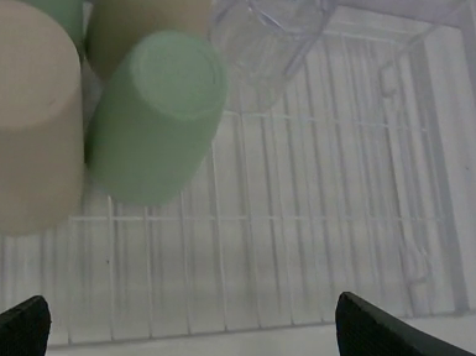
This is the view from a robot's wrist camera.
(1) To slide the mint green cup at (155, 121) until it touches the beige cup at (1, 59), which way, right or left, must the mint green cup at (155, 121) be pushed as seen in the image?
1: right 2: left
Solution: 2: left
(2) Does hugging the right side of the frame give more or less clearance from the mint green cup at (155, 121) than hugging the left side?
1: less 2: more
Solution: 2: more
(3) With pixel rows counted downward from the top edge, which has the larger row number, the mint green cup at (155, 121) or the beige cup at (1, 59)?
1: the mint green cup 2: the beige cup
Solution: 1: the mint green cup
